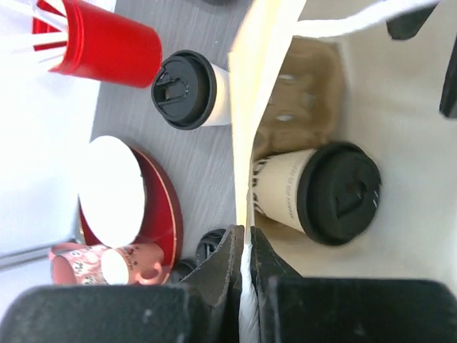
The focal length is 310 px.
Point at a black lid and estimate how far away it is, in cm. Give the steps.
Pixel: (184, 85)
Edge pixels: (169, 123), (202, 56)
Span in pixels = √((202 − 169)² + (123 − 56)²) = 75 px
True span ≈ 8.5 cm
Distance = focal length × true span ÷ span in pixels = 310 × 8.5 ÷ 75 = 35.1 cm
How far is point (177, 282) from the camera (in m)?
0.520
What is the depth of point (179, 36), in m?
0.498
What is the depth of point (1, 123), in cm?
55.9
